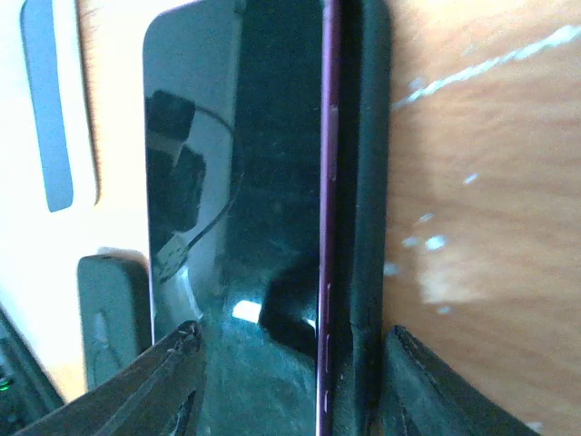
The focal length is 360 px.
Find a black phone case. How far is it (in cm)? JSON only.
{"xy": [366, 23], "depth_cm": 8.0}
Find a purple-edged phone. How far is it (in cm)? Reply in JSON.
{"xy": [241, 86], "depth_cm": 9.7}
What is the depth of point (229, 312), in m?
0.111
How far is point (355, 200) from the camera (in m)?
0.087
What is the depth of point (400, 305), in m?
0.095
